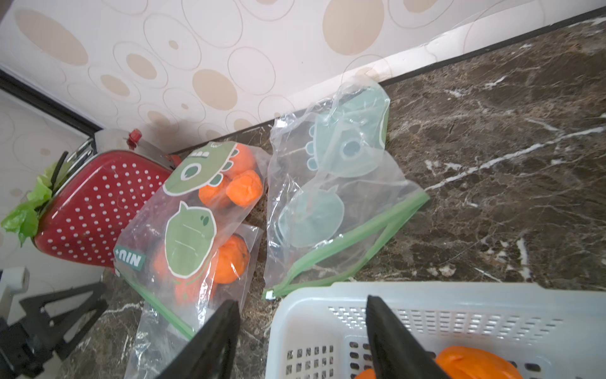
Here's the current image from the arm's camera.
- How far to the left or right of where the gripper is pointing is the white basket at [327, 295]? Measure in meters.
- Right: 0.02 meters
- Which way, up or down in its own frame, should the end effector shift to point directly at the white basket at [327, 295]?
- Down
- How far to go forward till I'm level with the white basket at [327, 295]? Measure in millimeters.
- ~71 millimeters
